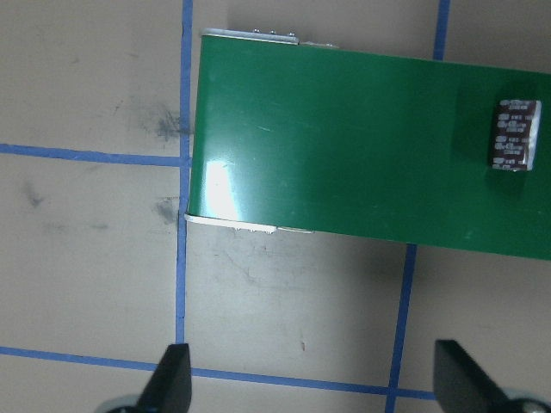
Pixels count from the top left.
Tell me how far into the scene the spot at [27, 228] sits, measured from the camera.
43 centimetres
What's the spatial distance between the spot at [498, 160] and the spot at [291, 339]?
27 centimetres
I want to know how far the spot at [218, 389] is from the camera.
45 centimetres
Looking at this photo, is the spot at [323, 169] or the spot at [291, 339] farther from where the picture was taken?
the spot at [291, 339]
